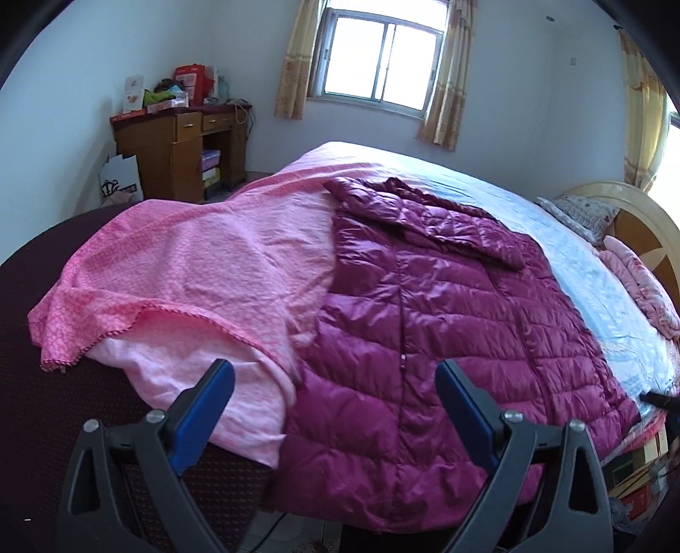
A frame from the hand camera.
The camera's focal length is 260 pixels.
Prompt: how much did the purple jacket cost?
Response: Can't tell the jacket's price from a photo.

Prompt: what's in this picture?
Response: A bedroom seen past two gripper jaws, with a purple quilted jacket and a pink cloth spread over the bed, a wooden desk at the back left and curtained windows.

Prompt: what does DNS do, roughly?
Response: Translates domain names to IP addresses

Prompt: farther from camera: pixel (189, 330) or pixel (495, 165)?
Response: Pixel (495, 165).

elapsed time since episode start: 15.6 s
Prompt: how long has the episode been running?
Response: It's been running for 15.6 s.

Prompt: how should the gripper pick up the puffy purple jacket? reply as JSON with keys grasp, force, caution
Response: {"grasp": "pinch a fold of fabric near the edge", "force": "gentle but firm", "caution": "lift slowly and avoid snagging the zipper or the pink cloth beside it"}

